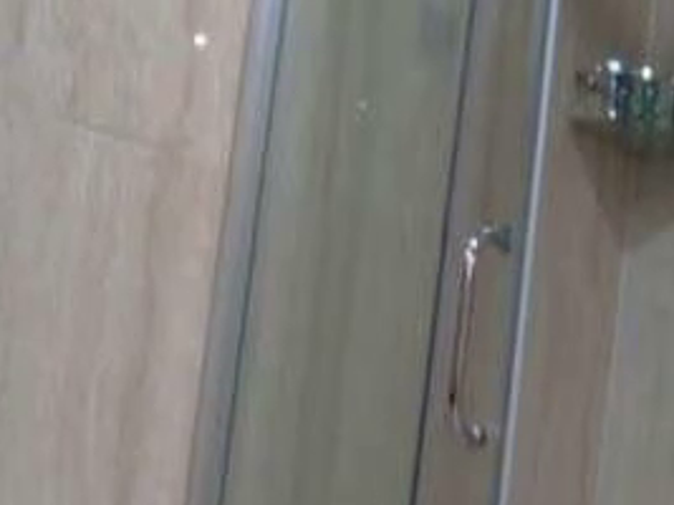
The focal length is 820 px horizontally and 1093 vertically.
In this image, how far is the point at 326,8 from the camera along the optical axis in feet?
3.616

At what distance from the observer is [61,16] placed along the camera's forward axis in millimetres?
960

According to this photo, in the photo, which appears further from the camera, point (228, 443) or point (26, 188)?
point (228, 443)

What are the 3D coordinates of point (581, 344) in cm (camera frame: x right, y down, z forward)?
(46.5, 12.9, 150.0)

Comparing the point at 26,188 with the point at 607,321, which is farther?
the point at 607,321

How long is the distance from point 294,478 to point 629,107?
828 mm

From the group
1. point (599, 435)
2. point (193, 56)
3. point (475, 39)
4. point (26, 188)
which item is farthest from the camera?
point (599, 435)

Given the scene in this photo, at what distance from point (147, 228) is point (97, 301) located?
0.087 meters

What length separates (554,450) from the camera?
1.465m

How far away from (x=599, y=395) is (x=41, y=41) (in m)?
1.080

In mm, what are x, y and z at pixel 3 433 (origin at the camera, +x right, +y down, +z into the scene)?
(-356, 148, 940)

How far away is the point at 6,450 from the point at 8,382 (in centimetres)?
5.6

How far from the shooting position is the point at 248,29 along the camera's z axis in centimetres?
108.4

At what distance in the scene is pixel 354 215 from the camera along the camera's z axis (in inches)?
44.16

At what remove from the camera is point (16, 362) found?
3.094 ft

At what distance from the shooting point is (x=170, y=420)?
40.92 inches

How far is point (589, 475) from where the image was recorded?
152.1cm

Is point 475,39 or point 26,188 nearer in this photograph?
point 475,39

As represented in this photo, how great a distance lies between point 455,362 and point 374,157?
1.345 ft

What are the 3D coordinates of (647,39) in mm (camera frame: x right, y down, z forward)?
(618, -319, 1567)

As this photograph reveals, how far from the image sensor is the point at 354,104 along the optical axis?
113.4 cm

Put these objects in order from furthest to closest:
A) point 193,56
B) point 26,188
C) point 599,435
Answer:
1. point 599,435
2. point 193,56
3. point 26,188

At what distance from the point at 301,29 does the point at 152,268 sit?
0.297 m
